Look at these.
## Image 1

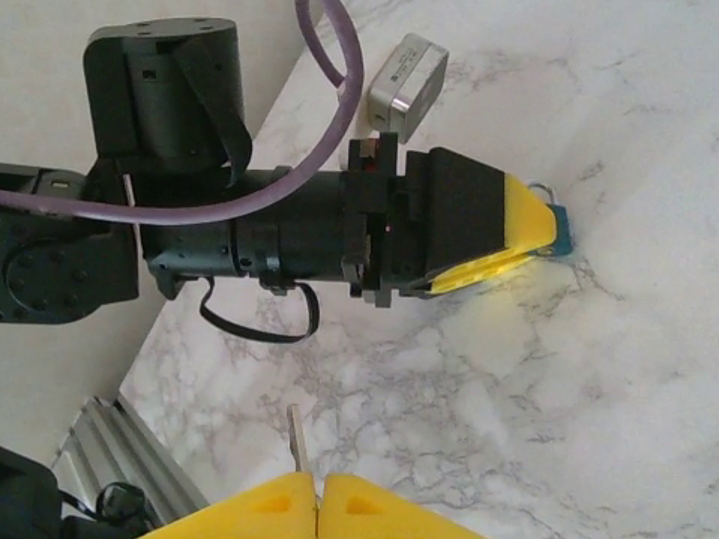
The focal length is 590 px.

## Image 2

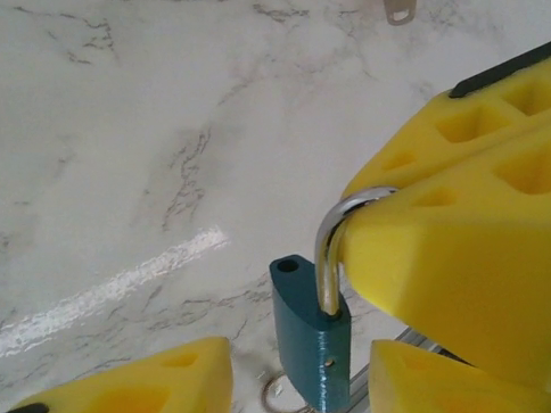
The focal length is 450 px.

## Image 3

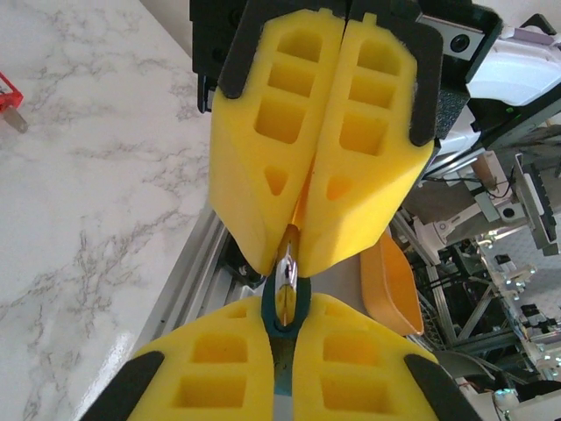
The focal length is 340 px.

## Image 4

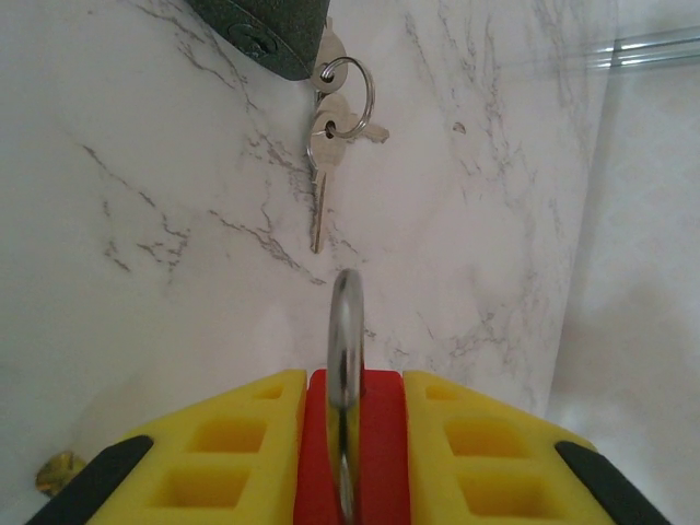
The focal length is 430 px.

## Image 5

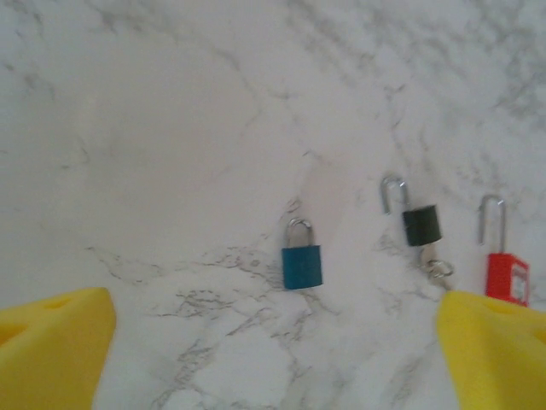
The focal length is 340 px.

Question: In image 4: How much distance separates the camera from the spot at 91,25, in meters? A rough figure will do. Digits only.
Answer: 0.07

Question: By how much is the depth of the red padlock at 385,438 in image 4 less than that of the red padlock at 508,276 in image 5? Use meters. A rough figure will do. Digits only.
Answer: 0.23

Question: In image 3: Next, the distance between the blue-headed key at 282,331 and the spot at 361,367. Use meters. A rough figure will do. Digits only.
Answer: 0.02

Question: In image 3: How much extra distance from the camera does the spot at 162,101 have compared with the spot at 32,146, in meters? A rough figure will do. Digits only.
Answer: 0.19

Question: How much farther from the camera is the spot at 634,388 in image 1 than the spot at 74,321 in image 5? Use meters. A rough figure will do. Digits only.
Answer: 0.17

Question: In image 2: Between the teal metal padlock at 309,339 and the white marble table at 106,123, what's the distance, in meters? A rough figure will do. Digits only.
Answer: 0.11

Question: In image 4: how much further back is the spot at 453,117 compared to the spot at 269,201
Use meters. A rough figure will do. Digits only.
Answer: 0.08

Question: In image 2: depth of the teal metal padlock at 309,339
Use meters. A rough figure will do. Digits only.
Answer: 0.08

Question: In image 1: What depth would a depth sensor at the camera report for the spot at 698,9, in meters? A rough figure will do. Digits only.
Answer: 0.32

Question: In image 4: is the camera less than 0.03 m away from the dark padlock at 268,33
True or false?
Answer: false

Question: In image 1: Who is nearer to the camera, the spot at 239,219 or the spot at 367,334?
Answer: spot at 239,219

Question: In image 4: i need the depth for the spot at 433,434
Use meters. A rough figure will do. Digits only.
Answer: 0.07

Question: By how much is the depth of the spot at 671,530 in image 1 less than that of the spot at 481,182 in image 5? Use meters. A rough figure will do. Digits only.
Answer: 0.12

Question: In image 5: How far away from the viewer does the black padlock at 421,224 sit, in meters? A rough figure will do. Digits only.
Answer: 0.26

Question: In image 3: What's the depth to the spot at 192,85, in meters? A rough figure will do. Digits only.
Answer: 0.61

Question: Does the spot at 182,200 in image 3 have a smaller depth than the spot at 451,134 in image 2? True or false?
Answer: false

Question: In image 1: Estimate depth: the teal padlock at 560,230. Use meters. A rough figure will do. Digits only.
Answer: 0.29

